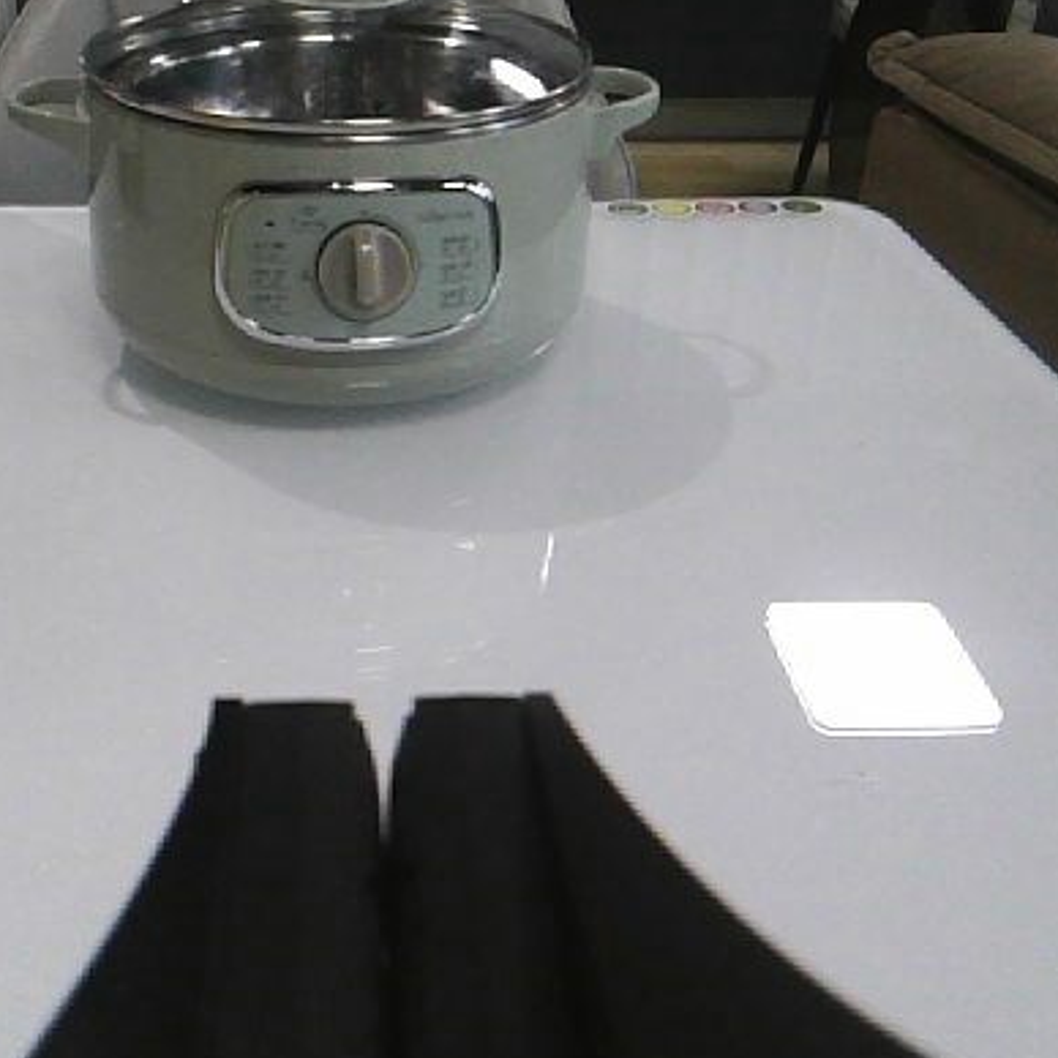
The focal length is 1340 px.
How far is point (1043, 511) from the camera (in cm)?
55.9
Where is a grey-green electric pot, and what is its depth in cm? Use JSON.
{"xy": [339, 200], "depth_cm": 54.0}
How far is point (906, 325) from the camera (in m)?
0.718
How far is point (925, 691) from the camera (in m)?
0.454
